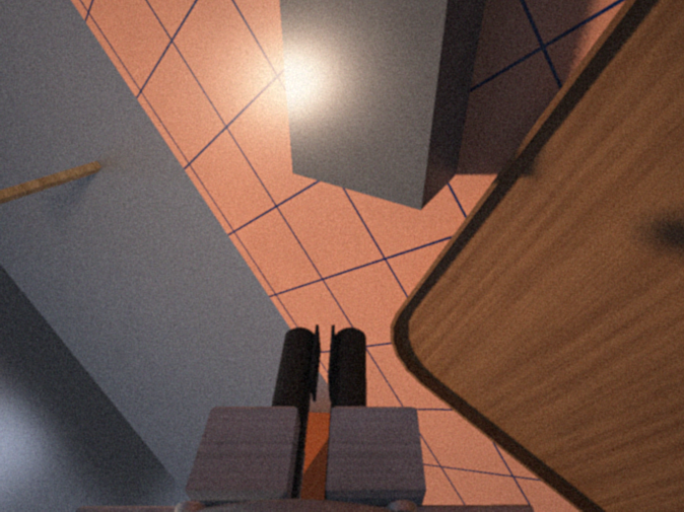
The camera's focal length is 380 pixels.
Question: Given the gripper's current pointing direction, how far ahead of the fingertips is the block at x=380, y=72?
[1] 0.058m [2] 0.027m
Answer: [1]

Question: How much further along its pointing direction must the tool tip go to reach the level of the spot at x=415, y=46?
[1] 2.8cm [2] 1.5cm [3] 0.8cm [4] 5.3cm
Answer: [4]

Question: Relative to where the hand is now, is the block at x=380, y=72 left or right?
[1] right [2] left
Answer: [1]

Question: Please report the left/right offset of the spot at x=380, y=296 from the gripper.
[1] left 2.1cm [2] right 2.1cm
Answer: [2]

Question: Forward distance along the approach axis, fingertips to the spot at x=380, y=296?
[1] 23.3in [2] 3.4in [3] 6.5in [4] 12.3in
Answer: [2]

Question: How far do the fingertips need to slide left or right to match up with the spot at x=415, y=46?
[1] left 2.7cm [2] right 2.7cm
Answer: [2]

